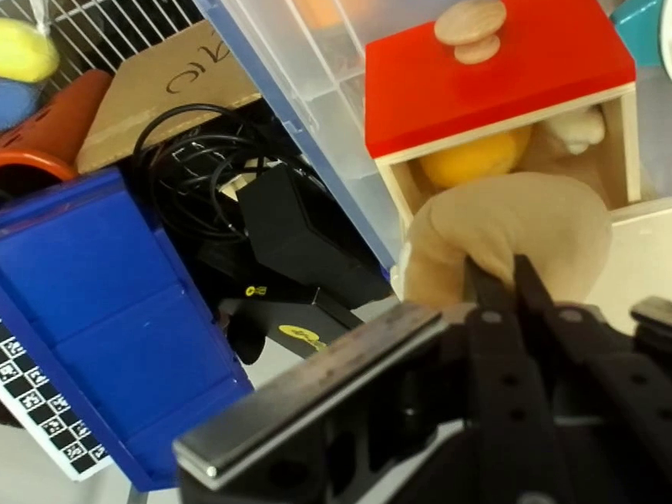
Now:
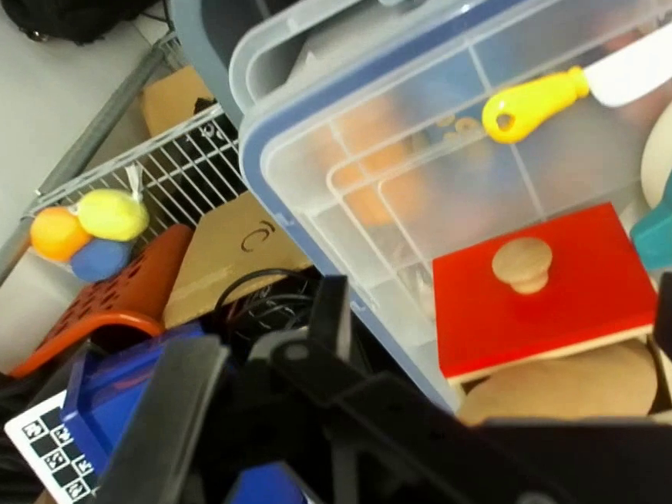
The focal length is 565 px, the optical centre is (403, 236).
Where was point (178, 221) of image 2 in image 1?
[95, 67]
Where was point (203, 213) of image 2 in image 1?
[125, 59]
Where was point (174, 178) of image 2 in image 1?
[88, 13]
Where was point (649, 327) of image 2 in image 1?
[626, 106]
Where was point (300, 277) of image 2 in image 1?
[234, 118]
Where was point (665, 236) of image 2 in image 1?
[648, 23]
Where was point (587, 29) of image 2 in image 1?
out of view
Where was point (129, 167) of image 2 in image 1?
out of view
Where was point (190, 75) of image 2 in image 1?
out of view
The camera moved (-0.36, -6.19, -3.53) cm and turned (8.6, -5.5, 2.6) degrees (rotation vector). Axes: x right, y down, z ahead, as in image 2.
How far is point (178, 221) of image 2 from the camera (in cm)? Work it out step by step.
Match in image 1: (95, 67)
Lens distortion: small
Without the rotation = (95, 67) rotated by (-8.6, 5.5, -2.6) degrees = (165, 173)
Parallax in y = 173 - 221 = -48 px
Pixels from centre = 173 - 236 = -63 px
Depth = (focal length * move down - pixels from centre * move ahead) / parallax = (565 * (-6.19) - (-63) * (-3.53)) / (-48) = (-3497.35 - 222.39) / (-48) = -3719.74 / (-48) = 77.5 cm
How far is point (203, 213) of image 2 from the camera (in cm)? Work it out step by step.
Match in image 1: (125, 59)
Lens distortion: small
Without the rotation = (125, 59) rotated by (-8.6, 5.5, -2.6) degrees = (192, 164)
Parallax in y = 164 - 213 = -49 px
Pixels from centre = 164 - 236 = -72 px
Depth = (focal length * move down - pixels from centre * move ahead) / parallax = (565 * (-6.19) - (-72) * (-3.53)) / (-49) = (-3497.35 - 254.16) / (-49) = -3751.51 / (-49) = 76.6 cm
